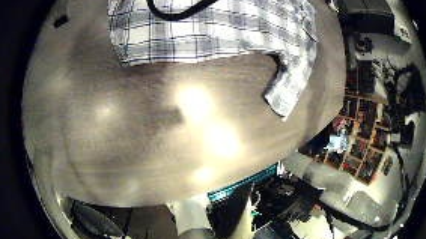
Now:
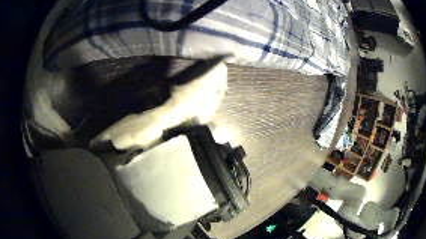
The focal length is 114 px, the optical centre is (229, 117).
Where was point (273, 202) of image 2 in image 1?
[233, 154]
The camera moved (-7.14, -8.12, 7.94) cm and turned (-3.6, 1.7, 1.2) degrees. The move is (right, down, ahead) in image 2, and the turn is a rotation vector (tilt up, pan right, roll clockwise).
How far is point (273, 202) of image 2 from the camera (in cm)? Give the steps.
In image 1: (233, 154)
Lens distortion: too large to triangulate
Depth by eye ~ 15.7 cm
